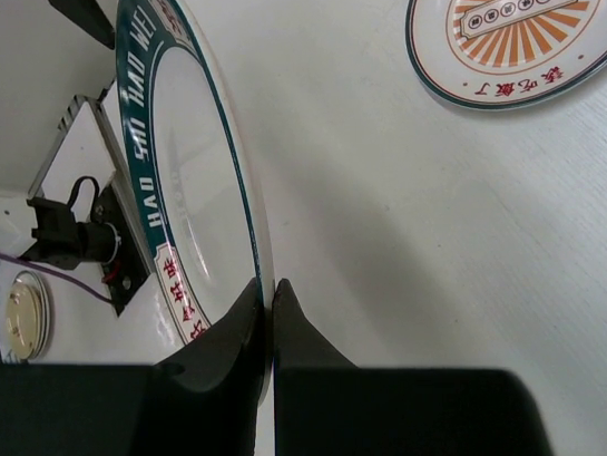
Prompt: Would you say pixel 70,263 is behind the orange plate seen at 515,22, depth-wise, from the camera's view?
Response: Yes

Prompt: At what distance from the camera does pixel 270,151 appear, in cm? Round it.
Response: It's roughly 51 cm from the lens.

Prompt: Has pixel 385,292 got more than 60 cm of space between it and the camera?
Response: No

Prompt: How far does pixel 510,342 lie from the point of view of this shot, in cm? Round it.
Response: It's roughly 34 cm from the lens.

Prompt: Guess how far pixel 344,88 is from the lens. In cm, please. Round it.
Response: About 45 cm.

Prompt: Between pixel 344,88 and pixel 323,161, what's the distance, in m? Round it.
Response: It comes to 0.08 m.

